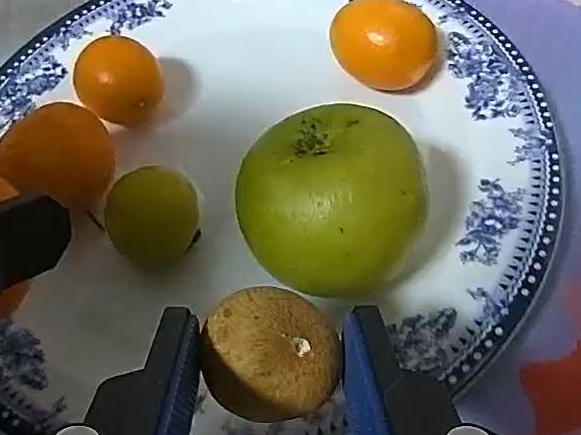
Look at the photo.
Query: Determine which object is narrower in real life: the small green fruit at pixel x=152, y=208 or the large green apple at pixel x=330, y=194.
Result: The small green fruit
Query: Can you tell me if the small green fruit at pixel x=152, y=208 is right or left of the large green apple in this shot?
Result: Left
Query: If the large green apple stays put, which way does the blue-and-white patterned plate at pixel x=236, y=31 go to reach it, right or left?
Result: Right
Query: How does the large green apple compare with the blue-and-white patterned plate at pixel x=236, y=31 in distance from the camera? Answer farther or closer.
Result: Closer
